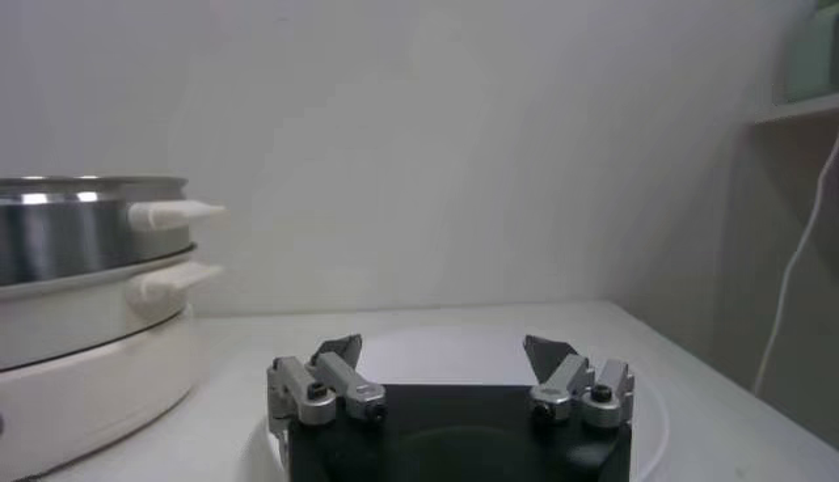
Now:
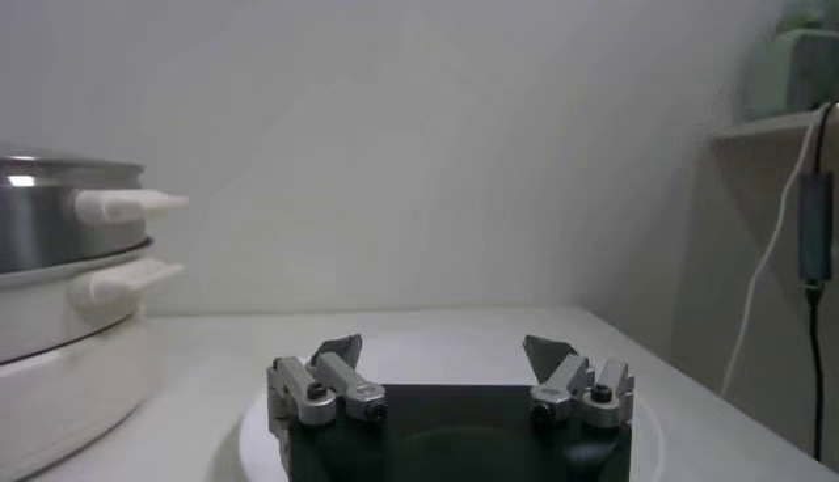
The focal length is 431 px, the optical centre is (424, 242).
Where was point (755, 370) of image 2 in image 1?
[806, 366]
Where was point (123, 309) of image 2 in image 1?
[172, 307]
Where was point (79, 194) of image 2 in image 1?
[131, 206]
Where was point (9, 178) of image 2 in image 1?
[77, 195]
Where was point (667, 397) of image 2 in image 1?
[689, 389]
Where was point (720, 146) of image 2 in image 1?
[757, 130]
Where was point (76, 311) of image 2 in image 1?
[132, 308]
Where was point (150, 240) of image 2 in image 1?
[194, 245]
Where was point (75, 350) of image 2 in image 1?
[131, 343]
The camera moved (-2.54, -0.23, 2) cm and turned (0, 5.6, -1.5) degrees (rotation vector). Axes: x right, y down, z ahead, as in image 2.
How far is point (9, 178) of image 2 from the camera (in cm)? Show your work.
Match in image 1: (77, 195)
Lens distortion: small
With the camera's turn undone = (77, 195) rotated by (0, -5.6, 1.5) degrees = (3, 180)
Parallax in x = 3 − 9 = -6 px, too small to triangulate
Depth by eye ≈ 27.5 cm
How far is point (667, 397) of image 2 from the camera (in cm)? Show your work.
Match in image 1: (689, 389)
Lens distortion: small
With the camera's turn undone = (689, 389) rotated by (0, -5.6, 1.5) degrees = (630, 387)
Parallax in x = 630 − 667 = -37 px
Pixels from centre = 630 − 424 = 206 px
Depth = (focal length × move right − pixels from centre × move ahead) ÷ parallax = (431 × (-2.54) − 206 × 2) ÷ (-37) = (-1094.74 − 412) ÷ (-37) = -1506.74 ÷ (-37) = 40.7 cm
